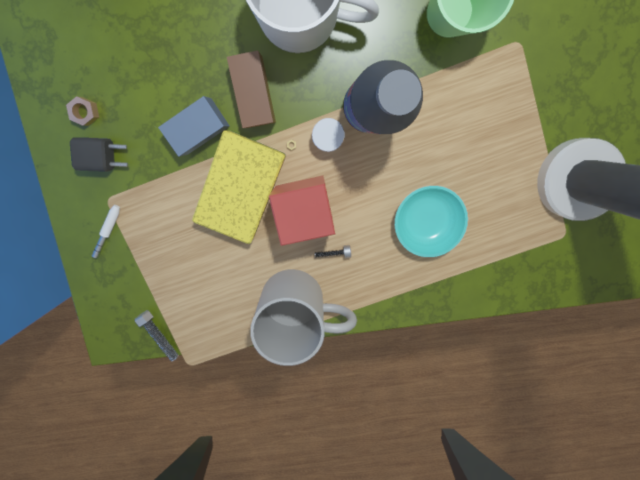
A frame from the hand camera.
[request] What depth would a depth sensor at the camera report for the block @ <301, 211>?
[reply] I'd say 42.5 centimeters.
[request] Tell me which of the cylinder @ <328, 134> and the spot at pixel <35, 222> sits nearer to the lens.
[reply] The cylinder @ <328, 134> is nearer the lens.
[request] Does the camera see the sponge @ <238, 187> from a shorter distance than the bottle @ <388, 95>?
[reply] no
